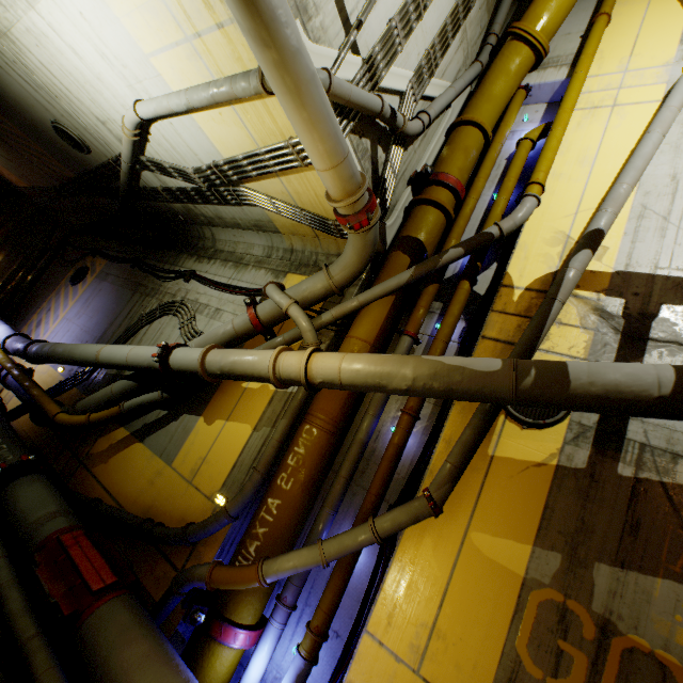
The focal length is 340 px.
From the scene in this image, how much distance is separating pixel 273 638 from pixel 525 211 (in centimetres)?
701

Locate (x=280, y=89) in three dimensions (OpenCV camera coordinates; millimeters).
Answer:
(-642, -2639, 3570)

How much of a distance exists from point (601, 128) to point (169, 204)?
9.59 m

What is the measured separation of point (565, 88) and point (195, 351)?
8.92 m

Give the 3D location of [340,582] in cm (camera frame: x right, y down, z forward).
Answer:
(-1, 308, 438)

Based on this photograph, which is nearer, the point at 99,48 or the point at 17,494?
the point at 99,48

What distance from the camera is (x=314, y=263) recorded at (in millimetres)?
7320

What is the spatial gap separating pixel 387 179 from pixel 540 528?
558 cm

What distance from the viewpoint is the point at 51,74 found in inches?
246

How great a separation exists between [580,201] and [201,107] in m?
5.93

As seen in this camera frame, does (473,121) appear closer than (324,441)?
No

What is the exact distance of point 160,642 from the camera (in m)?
3.97

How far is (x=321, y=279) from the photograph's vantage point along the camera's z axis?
5961mm

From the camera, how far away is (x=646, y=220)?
4.88m

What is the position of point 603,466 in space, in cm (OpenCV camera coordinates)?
(292, 140, 380)

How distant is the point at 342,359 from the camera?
4.42m

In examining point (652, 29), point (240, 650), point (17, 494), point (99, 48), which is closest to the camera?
point (240, 650)

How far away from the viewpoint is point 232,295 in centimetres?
799

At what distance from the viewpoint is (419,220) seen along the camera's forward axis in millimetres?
6312

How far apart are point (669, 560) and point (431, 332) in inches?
151

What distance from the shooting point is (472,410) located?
4645 millimetres

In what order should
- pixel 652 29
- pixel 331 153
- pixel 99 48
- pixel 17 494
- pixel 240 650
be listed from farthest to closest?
1. pixel 652 29
2. pixel 17 494
3. pixel 99 48
4. pixel 240 650
5. pixel 331 153

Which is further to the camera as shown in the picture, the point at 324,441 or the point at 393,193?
the point at 393,193
